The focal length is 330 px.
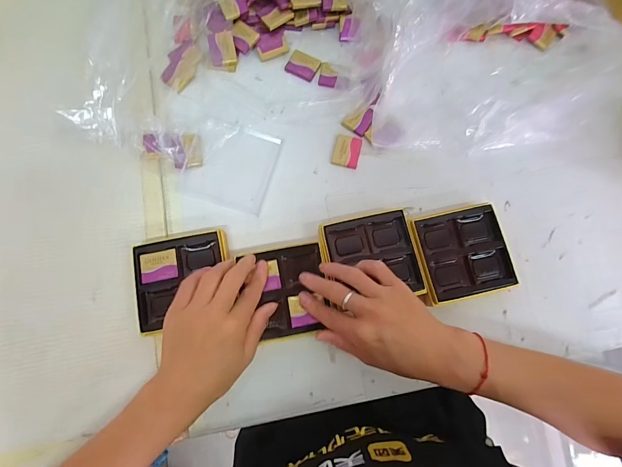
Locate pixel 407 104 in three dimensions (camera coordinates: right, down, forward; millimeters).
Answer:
(120, -161, 415)

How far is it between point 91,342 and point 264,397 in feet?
0.655

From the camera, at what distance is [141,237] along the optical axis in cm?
38.8

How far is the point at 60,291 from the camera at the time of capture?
371 mm

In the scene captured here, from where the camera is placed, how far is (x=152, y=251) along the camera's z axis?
36.1 centimetres

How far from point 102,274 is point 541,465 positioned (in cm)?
59.7

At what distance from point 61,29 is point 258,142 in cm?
27.4

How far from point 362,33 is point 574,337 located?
1.431ft

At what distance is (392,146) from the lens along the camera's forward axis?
0.411 meters

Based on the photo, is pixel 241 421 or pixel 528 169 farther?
pixel 528 169

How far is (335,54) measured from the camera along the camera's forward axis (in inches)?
17.06

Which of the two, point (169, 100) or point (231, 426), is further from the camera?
point (169, 100)

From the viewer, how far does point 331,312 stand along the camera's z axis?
1.073 feet

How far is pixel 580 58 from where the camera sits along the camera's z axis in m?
0.439

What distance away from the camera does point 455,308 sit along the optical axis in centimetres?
38.2

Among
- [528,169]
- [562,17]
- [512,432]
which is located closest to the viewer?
[562,17]

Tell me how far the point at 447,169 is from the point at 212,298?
1.025ft

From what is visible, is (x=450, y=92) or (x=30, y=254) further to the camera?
(x=450, y=92)

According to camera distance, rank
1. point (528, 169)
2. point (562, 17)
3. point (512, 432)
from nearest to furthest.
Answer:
point (562, 17) → point (528, 169) → point (512, 432)

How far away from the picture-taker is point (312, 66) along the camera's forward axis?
1.436 ft

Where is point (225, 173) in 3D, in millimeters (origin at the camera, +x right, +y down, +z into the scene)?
(-103, -73, 404)

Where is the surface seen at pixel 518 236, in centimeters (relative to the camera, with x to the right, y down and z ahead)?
(25.0, 0.4, 40.2)

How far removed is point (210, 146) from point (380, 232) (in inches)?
9.04
